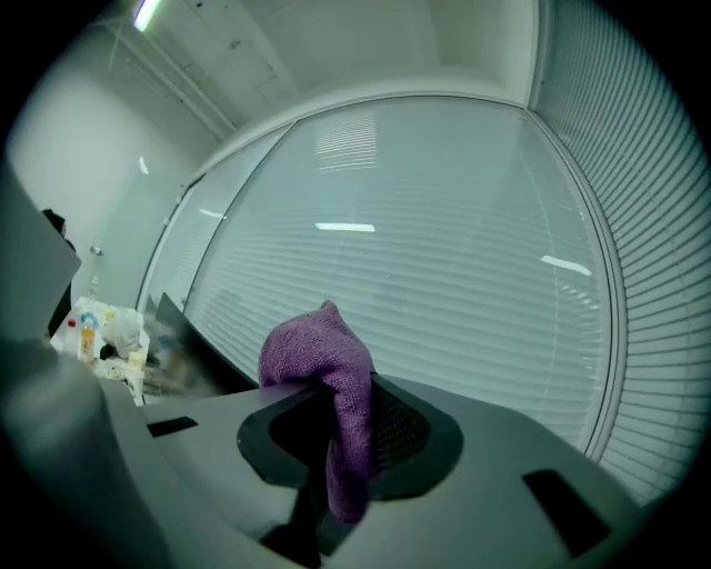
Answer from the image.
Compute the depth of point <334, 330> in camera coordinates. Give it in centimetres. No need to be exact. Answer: roughly 10 centimetres
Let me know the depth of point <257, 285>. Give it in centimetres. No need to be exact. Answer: roughly 42 centimetres
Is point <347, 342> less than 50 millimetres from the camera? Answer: no
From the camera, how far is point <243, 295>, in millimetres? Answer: roughly 423 millimetres
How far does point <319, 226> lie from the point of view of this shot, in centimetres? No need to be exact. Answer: roughly 41 centimetres
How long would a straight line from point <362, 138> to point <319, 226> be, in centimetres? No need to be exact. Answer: roughly 42 centimetres
